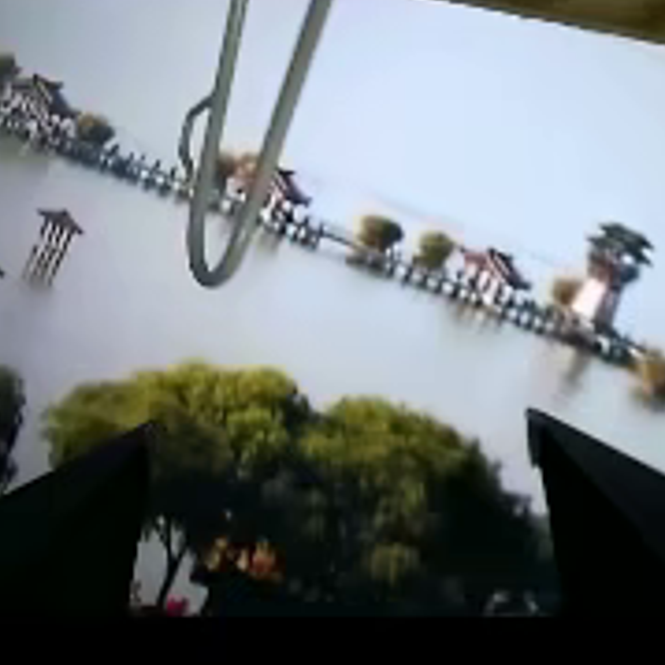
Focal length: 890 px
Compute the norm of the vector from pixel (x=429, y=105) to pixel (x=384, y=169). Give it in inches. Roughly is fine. Close to 1 inch.
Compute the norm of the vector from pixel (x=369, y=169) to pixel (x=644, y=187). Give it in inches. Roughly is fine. Close to 4 inches.
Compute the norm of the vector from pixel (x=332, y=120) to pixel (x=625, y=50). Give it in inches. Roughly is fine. Close to 4 inches.
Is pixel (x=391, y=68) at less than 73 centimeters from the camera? yes
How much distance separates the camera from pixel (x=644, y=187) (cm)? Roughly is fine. Pixel (x=644, y=187) sits about 31 centimeters away.
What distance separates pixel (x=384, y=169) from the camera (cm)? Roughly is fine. The depth is 33 centimeters.
